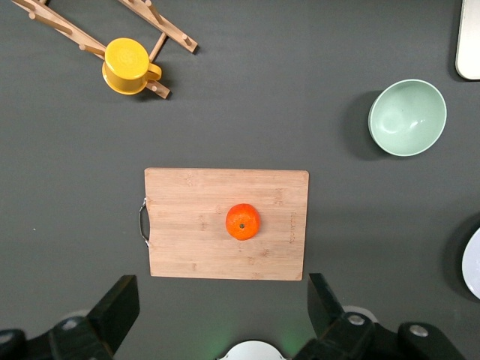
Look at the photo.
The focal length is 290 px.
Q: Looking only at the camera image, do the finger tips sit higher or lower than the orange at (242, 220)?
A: In the camera image, the finger tips appear lower than the orange at (242, 220).
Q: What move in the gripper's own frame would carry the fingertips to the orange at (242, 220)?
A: It's 1 cm right, 4 cm down and 38 cm forward in the gripper's frame.
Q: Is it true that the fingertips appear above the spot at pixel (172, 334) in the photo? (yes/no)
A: Yes.
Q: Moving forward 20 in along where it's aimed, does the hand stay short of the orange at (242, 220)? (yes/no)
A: No.
